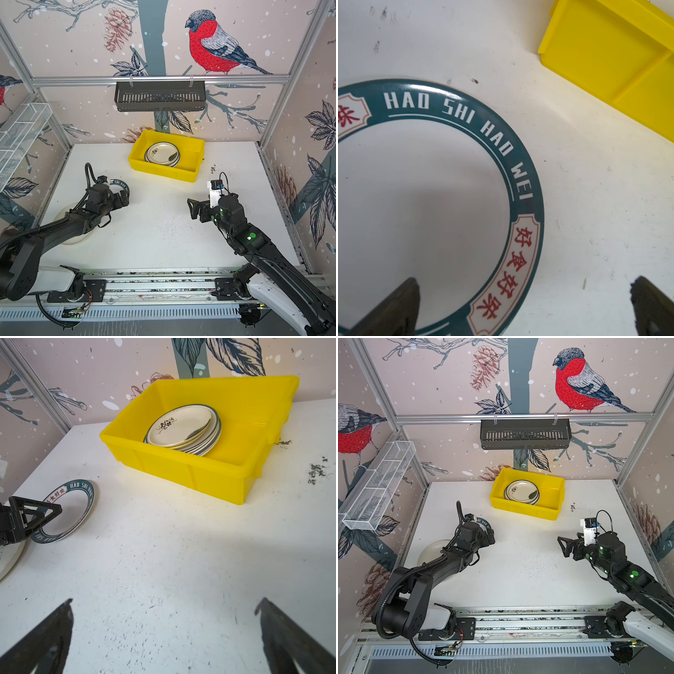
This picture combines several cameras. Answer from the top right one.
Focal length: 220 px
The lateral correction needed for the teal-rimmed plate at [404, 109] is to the left.
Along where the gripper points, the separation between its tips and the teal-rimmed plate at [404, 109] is 10.5 centimeters.
